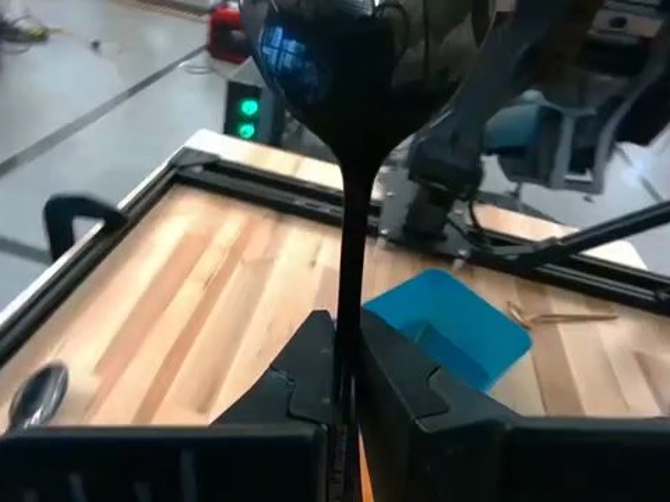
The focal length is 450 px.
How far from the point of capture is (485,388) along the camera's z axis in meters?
0.461

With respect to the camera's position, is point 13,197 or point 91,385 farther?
point 13,197

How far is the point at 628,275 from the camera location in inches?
26.34

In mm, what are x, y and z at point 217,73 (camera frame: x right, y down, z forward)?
(-929, -1396, 3485)

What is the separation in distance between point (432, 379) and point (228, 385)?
371mm

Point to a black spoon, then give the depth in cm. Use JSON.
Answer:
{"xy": [341, 84], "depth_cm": 8.4}

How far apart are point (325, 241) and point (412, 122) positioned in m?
0.528

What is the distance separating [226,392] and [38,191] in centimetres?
200.8

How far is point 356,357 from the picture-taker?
88 millimetres

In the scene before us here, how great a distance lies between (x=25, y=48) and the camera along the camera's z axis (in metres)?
3.140

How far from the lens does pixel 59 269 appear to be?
1.481 feet

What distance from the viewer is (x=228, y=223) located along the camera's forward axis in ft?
1.964

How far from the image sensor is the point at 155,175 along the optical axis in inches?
24.83

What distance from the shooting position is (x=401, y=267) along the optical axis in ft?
1.992

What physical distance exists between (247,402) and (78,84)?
344.9 cm

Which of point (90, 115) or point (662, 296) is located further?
point (90, 115)

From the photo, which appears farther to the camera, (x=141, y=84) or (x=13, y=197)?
(x=141, y=84)

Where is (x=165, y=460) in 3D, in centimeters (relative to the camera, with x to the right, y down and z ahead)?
(-1.3, 1.7, 3.4)
